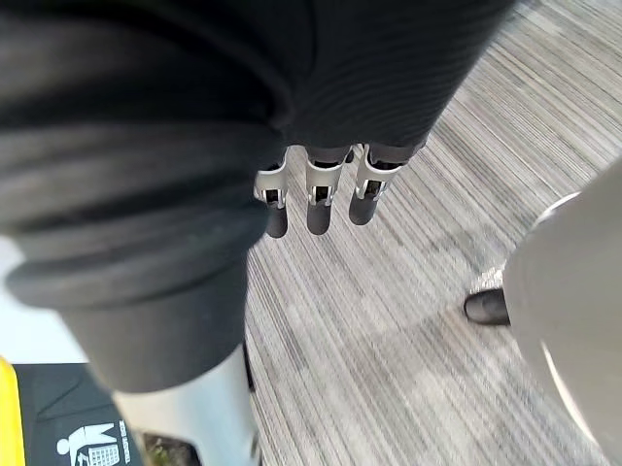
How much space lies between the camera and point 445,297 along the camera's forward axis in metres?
0.530

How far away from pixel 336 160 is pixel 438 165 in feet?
1.820

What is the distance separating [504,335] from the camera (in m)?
0.482

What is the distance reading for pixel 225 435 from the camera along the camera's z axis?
0.222ft

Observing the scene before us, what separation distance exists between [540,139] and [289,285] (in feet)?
1.854

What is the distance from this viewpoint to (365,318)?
1.897 feet

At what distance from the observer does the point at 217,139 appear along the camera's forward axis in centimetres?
5.0

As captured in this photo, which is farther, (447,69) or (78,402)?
(78,402)

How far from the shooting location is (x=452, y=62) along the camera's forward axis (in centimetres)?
6.2

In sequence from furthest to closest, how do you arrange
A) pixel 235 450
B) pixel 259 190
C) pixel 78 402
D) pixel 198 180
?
pixel 78 402, pixel 259 190, pixel 235 450, pixel 198 180

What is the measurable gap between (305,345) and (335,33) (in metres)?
0.621

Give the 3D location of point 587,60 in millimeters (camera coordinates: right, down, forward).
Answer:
(534, -347, 530)

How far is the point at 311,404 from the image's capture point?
588 millimetres

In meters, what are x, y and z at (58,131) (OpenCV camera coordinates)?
(-0.034, -0.016, 0.041)

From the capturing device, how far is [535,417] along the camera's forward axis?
1.454 feet

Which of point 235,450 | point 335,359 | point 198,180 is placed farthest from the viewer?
point 335,359

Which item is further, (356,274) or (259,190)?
(356,274)

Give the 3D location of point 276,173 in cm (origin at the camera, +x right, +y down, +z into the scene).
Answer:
(-1.1, -3.1, 12.5)

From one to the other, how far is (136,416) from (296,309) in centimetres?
59.6

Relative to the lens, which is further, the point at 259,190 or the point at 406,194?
the point at 406,194

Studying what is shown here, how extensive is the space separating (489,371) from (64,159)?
1.954 ft

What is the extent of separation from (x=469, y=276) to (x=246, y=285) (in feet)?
1.810

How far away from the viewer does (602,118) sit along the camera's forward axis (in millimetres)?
499
